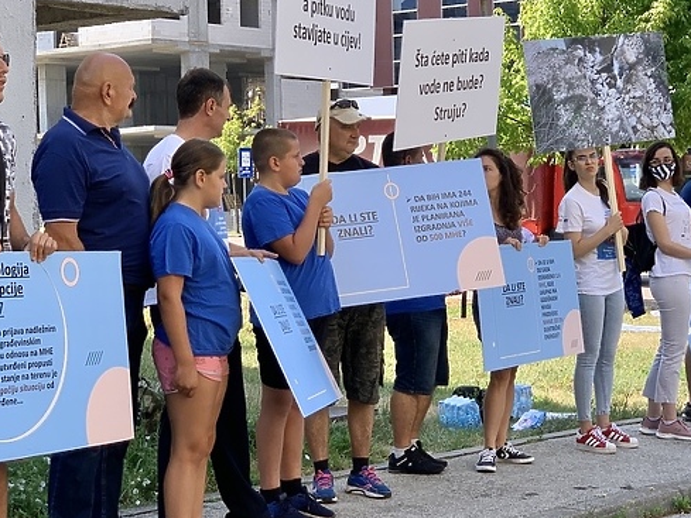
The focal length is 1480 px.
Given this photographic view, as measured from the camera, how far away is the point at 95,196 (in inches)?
233

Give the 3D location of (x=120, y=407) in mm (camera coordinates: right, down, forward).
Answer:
(-846, 560, 5639)

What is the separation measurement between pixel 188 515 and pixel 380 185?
8.74 ft

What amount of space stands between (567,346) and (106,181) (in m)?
3.95

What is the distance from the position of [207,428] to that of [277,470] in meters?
1.23

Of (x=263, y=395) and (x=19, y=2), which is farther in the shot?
(x=19, y=2)

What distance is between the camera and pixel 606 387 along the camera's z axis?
9.39 metres

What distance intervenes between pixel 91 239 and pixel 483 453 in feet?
11.3

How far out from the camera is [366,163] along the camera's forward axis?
825 cm

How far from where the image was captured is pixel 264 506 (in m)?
6.82

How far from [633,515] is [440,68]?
110 inches

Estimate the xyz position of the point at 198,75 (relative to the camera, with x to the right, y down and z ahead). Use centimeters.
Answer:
(-65, -82, 667)

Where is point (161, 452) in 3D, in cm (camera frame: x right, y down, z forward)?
(-77, 82, 630)

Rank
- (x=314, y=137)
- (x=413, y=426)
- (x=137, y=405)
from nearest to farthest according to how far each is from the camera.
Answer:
(x=137, y=405)
(x=413, y=426)
(x=314, y=137)

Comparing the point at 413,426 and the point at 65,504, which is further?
the point at 413,426

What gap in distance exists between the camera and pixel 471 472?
8623mm

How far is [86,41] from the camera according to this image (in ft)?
196

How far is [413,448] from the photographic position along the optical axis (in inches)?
336

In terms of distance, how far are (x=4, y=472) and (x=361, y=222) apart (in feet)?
9.96

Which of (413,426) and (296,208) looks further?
(413,426)

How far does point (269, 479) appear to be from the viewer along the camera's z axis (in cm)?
714

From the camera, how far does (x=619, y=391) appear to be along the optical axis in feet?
41.0

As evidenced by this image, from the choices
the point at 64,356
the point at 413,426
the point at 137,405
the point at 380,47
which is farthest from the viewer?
the point at 380,47
